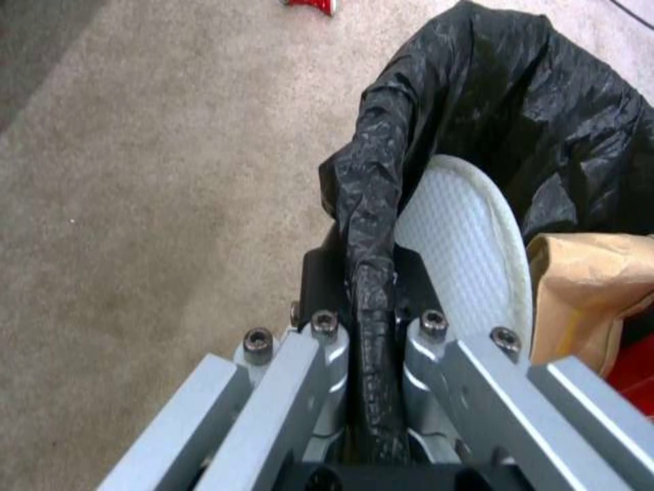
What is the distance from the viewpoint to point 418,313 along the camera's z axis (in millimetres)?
100

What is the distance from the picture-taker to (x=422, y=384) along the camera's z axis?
0.301ft

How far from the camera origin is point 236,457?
0.195 feet

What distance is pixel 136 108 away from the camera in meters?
0.54

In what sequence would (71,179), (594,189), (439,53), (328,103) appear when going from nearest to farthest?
(439,53)
(594,189)
(71,179)
(328,103)

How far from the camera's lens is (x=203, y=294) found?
0.46 metres

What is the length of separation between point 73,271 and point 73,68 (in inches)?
10.78

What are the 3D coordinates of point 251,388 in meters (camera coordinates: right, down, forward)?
(-0.019, 0.028, 0.087)

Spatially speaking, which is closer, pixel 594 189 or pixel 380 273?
pixel 380 273

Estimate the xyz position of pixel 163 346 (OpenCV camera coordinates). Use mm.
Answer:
(-207, 97, 425)

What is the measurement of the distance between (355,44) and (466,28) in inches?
24.55

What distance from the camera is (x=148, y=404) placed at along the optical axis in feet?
1.31

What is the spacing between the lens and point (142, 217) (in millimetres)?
476

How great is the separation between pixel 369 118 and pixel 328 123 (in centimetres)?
50.4

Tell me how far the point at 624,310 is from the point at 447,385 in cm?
13.0

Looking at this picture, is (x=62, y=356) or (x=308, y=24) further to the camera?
(x=308, y=24)

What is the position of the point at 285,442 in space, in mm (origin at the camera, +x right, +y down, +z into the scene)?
(-8, 30, 67)

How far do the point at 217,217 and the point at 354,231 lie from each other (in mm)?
427

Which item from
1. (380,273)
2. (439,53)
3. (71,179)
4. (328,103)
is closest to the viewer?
(380,273)

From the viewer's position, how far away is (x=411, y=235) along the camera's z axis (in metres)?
0.17

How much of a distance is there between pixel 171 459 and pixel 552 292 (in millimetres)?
155

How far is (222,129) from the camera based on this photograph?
22.01 inches

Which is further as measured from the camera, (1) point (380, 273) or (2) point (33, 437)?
(2) point (33, 437)
